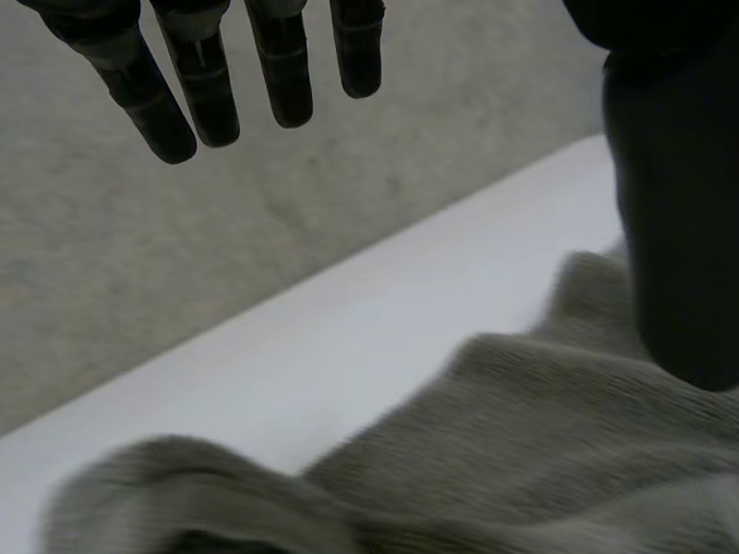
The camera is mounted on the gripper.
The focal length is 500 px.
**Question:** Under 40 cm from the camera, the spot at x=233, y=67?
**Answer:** no

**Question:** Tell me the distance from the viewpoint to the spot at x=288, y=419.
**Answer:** about 43.5 cm

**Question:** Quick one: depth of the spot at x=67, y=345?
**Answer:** about 59.4 cm

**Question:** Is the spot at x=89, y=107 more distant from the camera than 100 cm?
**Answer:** no

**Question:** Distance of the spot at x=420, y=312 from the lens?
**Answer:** about 53.5 cm

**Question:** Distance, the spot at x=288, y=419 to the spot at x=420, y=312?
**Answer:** about 18.2 cm

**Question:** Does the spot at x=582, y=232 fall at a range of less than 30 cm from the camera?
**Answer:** no

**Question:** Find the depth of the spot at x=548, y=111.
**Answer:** about 90.0 cm

